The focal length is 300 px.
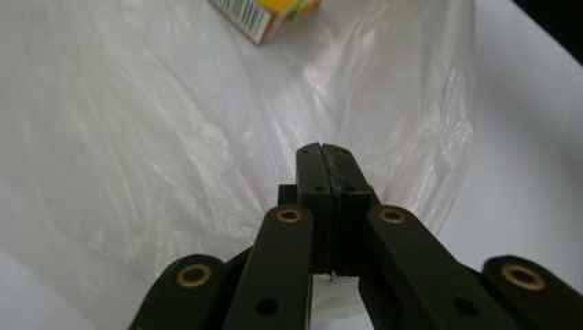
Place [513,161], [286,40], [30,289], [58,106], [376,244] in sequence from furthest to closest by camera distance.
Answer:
[513,161] > [286,40] > [58,106] > [30,289] > [376,244]

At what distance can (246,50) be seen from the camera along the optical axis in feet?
0.516

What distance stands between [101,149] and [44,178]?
2.0 cm

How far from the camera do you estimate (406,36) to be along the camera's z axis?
0.696 ft

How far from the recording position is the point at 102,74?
12.5 cm

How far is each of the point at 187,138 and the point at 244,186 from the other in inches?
1.27

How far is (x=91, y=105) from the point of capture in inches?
4.70

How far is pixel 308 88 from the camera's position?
0.538ft

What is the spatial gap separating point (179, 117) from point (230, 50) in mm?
48

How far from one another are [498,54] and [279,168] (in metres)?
0.239

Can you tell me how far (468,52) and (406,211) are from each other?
22.2 cm

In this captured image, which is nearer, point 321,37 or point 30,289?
point 30,289

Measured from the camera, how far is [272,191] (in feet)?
0.445

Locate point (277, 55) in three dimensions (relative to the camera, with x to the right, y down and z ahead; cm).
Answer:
(-0.8, -6.0, 16.3)

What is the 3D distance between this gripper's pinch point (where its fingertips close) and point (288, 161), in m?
0.035

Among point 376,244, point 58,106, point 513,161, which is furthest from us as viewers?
point 513,161

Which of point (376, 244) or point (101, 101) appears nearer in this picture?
point (376, 244)

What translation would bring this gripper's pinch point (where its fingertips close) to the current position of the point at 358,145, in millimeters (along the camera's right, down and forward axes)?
(27, -13, 54)

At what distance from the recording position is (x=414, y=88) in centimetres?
19.7

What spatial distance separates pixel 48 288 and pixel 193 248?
0.045 metres

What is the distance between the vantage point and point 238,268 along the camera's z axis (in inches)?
2.64

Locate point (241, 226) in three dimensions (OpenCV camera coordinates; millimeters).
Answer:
(-21, 26, 125)

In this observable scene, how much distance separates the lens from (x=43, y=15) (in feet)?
0.407

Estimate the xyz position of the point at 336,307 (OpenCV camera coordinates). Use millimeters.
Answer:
(17, 54, 112)

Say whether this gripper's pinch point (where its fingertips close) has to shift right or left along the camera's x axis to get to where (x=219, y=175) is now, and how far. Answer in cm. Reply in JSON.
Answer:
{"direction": "left", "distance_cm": 4.1}

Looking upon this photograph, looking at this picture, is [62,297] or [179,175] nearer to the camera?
[62,297]

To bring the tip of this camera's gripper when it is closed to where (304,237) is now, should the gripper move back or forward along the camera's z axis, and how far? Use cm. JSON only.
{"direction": "back", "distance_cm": 4.5}
